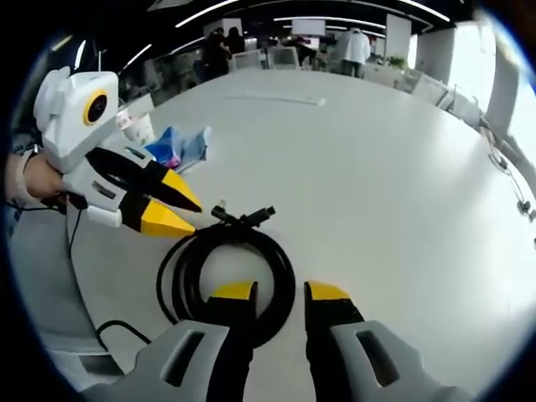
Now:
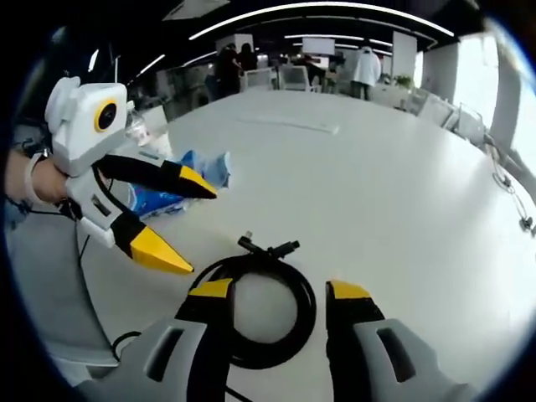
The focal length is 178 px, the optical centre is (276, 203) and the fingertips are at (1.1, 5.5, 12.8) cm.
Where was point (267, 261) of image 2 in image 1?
[240, 231]
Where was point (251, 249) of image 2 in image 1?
[223, 218]
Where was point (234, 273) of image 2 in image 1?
[205, 246]
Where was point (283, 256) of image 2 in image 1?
[258, 225]
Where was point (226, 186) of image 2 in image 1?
[204, 159]
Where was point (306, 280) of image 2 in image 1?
[281, 248]
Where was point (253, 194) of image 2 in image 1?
[231, 165]
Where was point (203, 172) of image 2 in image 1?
[183, 148]
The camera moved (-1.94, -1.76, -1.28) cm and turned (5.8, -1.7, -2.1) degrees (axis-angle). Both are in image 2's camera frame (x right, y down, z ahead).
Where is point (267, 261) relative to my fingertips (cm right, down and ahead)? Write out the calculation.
Match in image 1: (240, 231)
Lens distortion: small
With the camera's turn undone = (240, 231) rotated by (-5.8, 1.7, 2.1) degrees = (243, 248)
Disparity in x = 243 - 267 = -24 px
Pixels from centre = 243 - 276 = -33 px
Depth = (focal length × move right - pixels from centre × move ahead) / disparity = (178 × (-1.94) - (-33) × (-1.28)) / (-24) = (-345.32 - 42.24) / (-24) = -387.56 / (-24) = 16.1 cm
Right of the camera ≈ -0.9 cm
Down from the camera ≈ 5.4 cm
From the fingertips = (right, down, depth) - fingertips = (-0.9, 5.4, 16.1) - (1.1, 5.5, 12.8) = (-2.0, -0.1, 3.3) cm
Between the fingers? no
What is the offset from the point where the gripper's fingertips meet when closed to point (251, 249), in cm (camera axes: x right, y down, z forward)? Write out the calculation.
Match in image 1: (223, 218)
Lens distortion: small
With the camera's turn undone = (223, 218) rotated by (-5.8, 1.7, 2.1) degrees = (227, 234)
Disparity in x = 227 - 251 = -24 px
Pixels from centre = 227 - 276 = -49 px
Depth = (focal length × move right - pixels from centre × move ahead) / disparity = (178 × (-1.94) - (-49) × (-1.28)) / (-24) = (-345.32 - 62.72) / (-24) = -408.04 / (-24) = 17.0 cm
Right of the camera ≈ -2.5 cm
Down from the camera ≈ 4.5 cm
From the fingertips = (right, down, depth) - fingertips = (-2.5, 4.5, 17.0) - (1.1, 5.5, 12.8) = (-3.6, -1.0, 4.2) cm
Between the fingers? no
